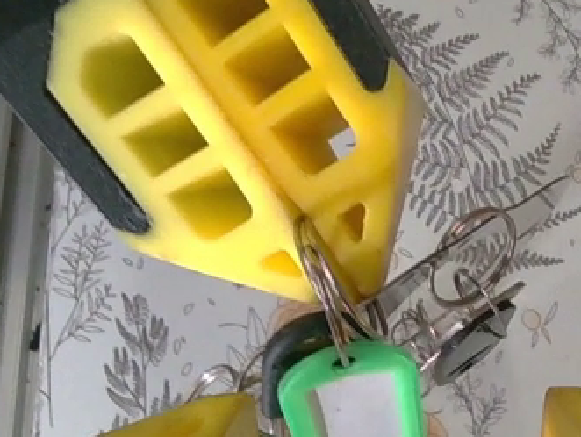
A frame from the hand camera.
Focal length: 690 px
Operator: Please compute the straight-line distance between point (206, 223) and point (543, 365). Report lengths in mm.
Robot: Close to 210 millimetres.
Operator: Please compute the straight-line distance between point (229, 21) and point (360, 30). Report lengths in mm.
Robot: Close to 21 millimetres.
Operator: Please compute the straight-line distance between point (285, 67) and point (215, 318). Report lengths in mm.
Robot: Close to 206 millimetres.
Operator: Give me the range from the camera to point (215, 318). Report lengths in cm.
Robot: Maybe 29.9 centimetres.
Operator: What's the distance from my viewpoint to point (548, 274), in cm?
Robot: Roughly 29.0 centimetres from the viewpoint.
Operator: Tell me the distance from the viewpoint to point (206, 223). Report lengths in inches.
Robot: Its depth is about 4.5 inches.
